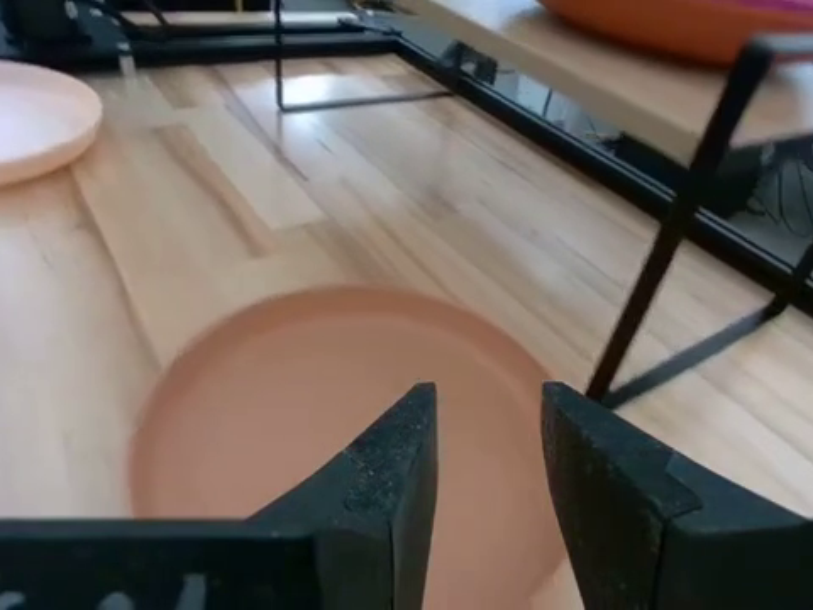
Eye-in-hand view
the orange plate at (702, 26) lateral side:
Right
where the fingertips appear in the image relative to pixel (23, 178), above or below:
Below
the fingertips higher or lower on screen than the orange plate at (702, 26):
Lower
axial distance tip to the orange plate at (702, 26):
15.2 centimeters
